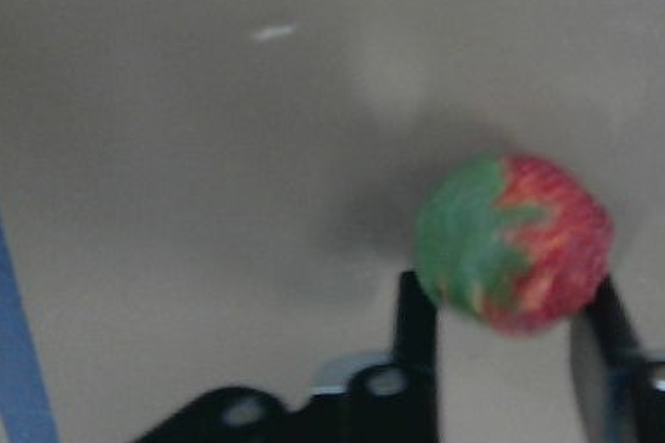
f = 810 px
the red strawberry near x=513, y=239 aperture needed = 3 cm
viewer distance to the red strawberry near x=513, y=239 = 12 cm
